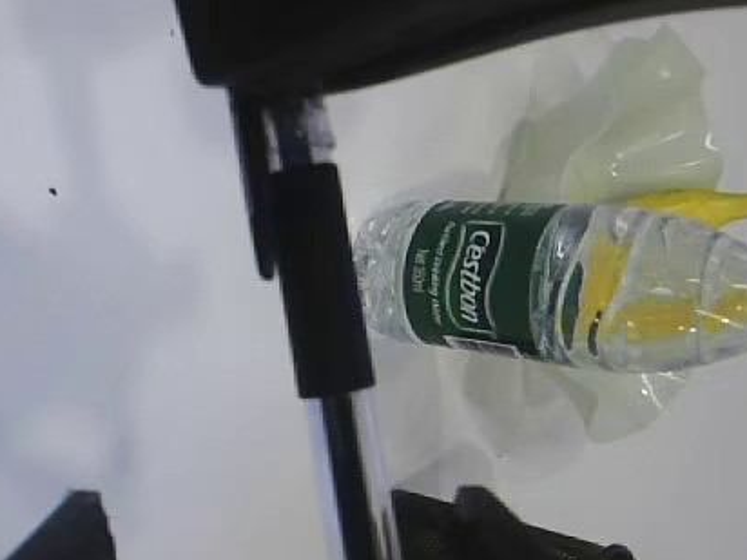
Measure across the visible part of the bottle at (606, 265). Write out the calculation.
Physical span ≈ 5.9 cm
Endpoints: (604, 368), (608, 205)
Apparent span = √((608 - 604)² + (368 - 205)²) = 163 px
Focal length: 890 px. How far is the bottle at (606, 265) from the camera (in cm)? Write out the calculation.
Depth = focal length × physical span / apparent span = 890 × 5.9 / 163 = 32.2 cm
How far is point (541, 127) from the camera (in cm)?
48.2
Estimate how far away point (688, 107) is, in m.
0.54
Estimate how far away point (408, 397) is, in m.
0.43
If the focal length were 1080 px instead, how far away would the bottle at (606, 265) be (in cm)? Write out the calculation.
Depth = focal length × physical span / apparent span = 1080 × 5.9 / 163 = 39.1 cm
